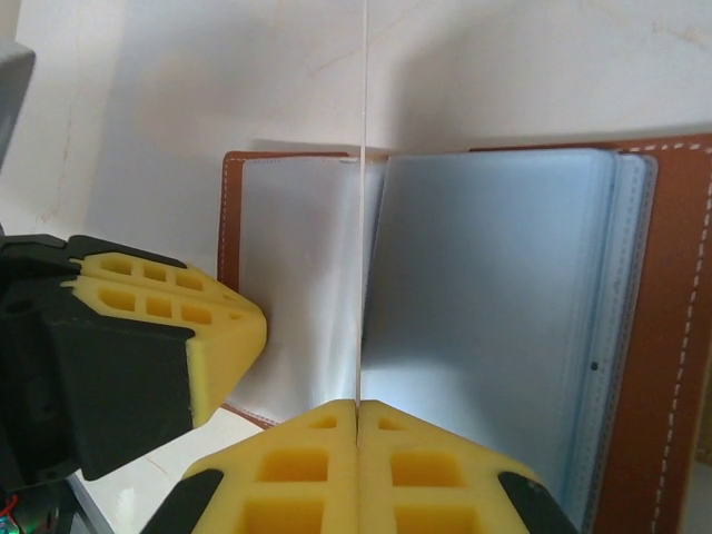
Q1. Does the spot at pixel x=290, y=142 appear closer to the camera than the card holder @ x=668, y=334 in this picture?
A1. No

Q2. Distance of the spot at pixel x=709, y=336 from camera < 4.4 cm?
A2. No

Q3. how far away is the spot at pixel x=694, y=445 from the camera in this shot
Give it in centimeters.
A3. 9 cm

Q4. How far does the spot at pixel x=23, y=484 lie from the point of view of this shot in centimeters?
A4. 13 cm

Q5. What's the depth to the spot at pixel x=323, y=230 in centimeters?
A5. 15 cm

